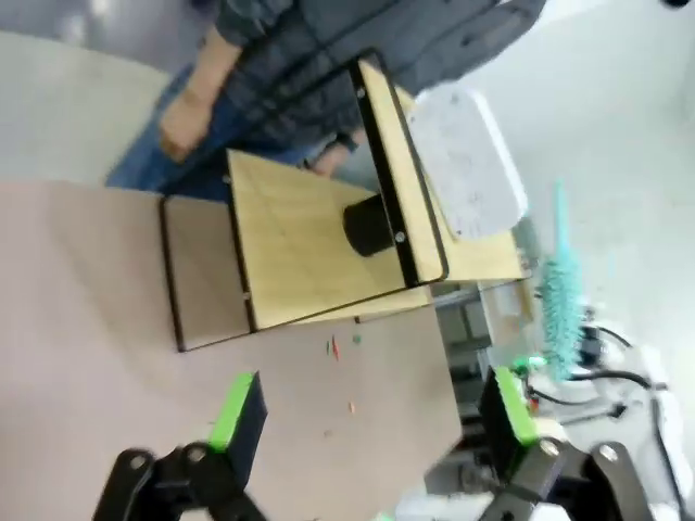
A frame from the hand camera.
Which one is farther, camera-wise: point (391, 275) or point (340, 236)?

point (391, 275)

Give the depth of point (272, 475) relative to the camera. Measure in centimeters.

51.3

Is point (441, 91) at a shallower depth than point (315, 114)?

Yes.

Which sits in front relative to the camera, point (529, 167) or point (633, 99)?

point (633, 99)

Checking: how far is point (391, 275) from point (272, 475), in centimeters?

35.9

